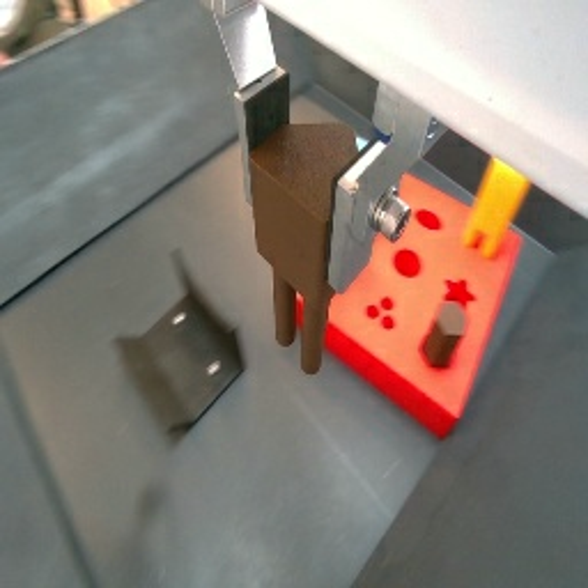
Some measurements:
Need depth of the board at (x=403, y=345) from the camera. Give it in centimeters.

40.1

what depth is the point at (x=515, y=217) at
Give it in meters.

0.538

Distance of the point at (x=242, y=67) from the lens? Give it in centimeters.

12.4

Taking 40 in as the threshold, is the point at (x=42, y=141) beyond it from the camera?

no

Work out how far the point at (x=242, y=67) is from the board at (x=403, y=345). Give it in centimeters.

32.9

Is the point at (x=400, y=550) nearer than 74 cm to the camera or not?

yes

